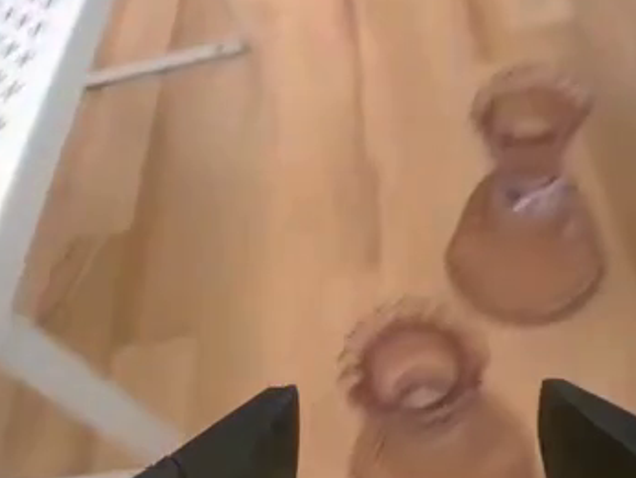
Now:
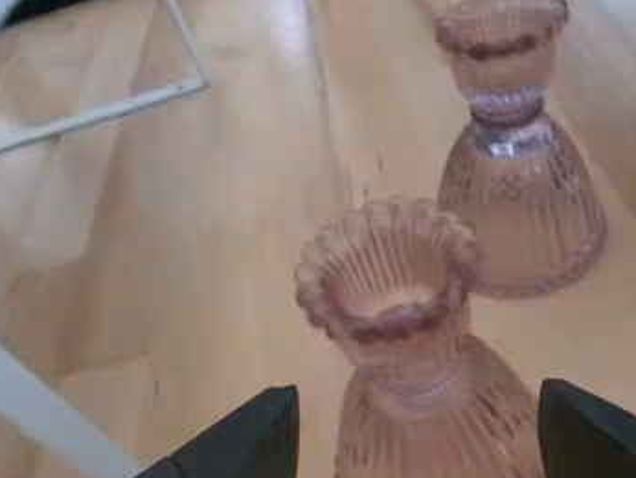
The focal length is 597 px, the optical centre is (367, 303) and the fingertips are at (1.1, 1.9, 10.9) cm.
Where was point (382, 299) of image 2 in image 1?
[401, 368]
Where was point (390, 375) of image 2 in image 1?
[403, 433]
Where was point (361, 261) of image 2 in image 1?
[388, 344]
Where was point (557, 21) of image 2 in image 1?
[582, 114]
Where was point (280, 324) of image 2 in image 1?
[309, 319]
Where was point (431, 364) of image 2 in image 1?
[437, 421]
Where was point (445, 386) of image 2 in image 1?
[448, 430]
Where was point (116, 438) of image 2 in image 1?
[165, 415]
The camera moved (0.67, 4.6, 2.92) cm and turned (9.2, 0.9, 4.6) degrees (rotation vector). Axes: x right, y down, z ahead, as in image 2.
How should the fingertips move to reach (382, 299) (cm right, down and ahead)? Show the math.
In image 1: (401, 368)
Lens distortion: small
Corrected for the turn = (401, 368) rotated by (-9.2, -0.9, -4.6) degrees = (402, 465)
Shift in y = 465 - 299 = 166 px
Pixels from centre = 465 - 303 = 162 px
Depth = (focal length * move down - pixels from centre * move ahead) / shift = (597 * 4.6 - 162 * 2.92) / 166 = (2746.2 - 473.04) / 166 = 2273.16 / 166 = 13.7 cm
Right of the camera = (x - centre x) * depth / focal length = (382 - 367) * 13.7 / 597 = 0.3 cm
Down from the camera = (y - centre y) * depth / focal length = (299 - 303) * 13.7 / 597 = -0.1 cm
From the fingertips = (right, down, depth) - fingertips = (0.3, -0.1, 13.7) - (1.1, 1.9, 10.9) = (-0.8, -2.0, 2.8) cm
Would closing now pinch that exact spot? no
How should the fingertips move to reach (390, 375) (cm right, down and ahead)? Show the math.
In image 1: (403, 433)
Lens distortion: small
Corrected for the turn = (403, 433) rotated by (-9.2, -0.9, -4.6) degrees = (410, 535)
Shift in y = 535 - 375 = 160 px
Pixels from centre = 535 - 303 = 232 px
Depth = (focal length * move down - pixels from centre * move ahead) / shift = (597 * 4.6 - 232 * 2.92) / 160 = (2746.2 - 677.44) / 160 = 2068.76 / 160 = 12.9 cm
Right of the camera = (x - centre x) * depth / focal length = (390 - 367) * 12.9 / 597 = 0.5 cm
Down from the camera = (y - centre y) * depth / focal length = (375 - 303) * 12.9 / 597 = 1.6 cm
From the fingertips = (right, down, depth) - fingertips = (0.5, 1.6, 12.9) - (1.1, 1.9, 10.9) = (-0.6, -0.3, 2.0) cm
Would closing now pinch that exact spot? no
